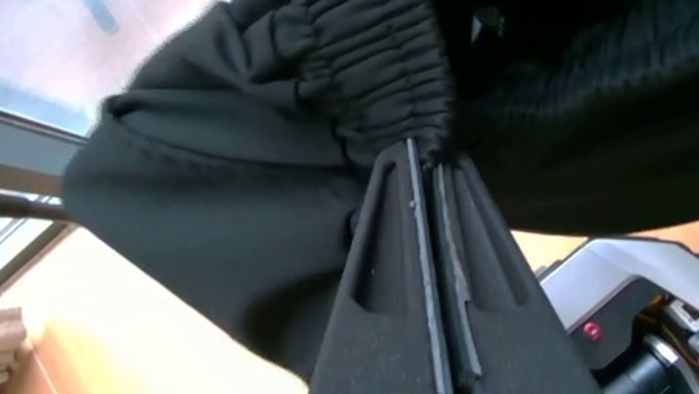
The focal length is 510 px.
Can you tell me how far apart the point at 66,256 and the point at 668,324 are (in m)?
1.519

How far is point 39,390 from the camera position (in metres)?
1.442

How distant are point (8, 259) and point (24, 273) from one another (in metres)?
0.106

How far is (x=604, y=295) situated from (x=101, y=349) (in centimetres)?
126.4

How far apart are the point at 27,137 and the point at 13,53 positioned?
22.2 cm

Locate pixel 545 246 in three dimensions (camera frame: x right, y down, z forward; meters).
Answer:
(0.454, 0.115, 1.139)

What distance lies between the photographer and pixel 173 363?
1354mm

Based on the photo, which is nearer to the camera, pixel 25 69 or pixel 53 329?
pixel 25 69

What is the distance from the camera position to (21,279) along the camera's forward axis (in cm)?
150.9

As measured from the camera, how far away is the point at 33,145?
1.146m

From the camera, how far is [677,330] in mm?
967

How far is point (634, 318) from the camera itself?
3.233 ft

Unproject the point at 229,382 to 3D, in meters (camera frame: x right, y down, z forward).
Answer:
(-0.295, 0.465, 1.310)

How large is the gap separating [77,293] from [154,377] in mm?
330

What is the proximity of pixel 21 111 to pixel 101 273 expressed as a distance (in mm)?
503

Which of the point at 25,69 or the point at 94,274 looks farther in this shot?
the point at 94,274

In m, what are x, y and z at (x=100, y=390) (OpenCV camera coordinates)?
(-0.652, 0.510, 1.397)

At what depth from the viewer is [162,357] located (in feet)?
4.475

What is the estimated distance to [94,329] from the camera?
142.5 cm

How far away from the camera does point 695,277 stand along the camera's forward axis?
3.023ft
